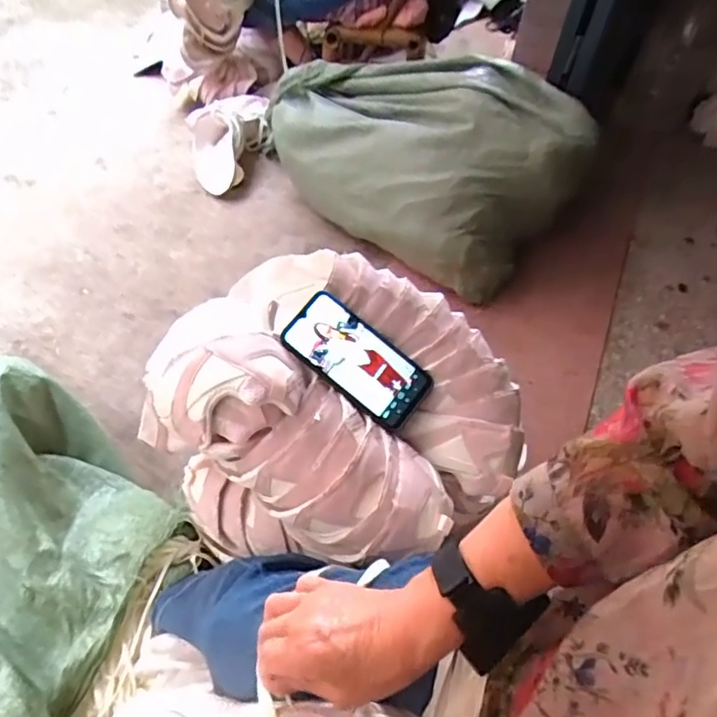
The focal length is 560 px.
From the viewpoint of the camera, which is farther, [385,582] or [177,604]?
[177,604]

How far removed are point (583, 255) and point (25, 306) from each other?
51.36 inches

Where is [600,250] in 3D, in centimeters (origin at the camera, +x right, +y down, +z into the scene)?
(59.3, -26.4, 135.9)

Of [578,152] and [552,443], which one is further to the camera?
[578,152]

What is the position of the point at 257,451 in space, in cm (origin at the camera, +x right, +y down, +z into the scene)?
(-10.2, 9.4, 55.9)

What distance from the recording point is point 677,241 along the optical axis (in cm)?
140.4

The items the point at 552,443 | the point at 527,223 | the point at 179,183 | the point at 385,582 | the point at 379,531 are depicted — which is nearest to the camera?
the point at 385,582

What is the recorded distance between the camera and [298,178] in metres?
1.41

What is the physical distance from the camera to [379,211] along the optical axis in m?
1.23

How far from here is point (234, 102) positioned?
5.051 ft

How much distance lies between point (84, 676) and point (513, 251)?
1.08 metres

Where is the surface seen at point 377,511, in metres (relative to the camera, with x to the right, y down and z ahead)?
(0.018, 0.147, 0.535)

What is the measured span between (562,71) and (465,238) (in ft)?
1.61

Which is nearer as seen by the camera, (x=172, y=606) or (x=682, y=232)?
(x=172, y=606)

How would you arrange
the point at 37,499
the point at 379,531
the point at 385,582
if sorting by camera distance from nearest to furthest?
1. the point at 385,582
2. the point at 379,531
3. the point at 37,499

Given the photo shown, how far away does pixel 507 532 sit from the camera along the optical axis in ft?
1.11

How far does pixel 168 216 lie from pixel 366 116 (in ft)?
1.96

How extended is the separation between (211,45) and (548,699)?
175.6 centimetres

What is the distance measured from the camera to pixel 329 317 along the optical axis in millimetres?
614

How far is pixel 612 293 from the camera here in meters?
1.34

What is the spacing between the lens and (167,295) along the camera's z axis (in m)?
1.29

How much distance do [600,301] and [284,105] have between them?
2.857ft

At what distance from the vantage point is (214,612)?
1.472ft
